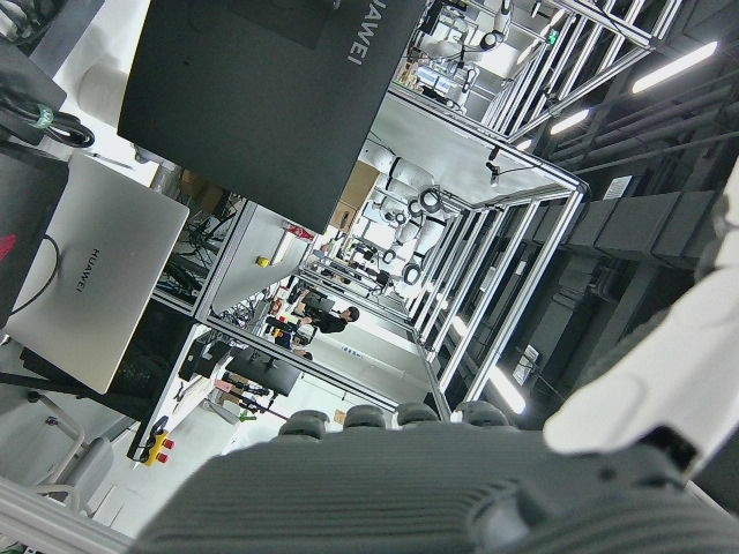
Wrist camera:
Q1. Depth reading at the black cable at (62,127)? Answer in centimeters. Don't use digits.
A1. sixty-seven centimetres

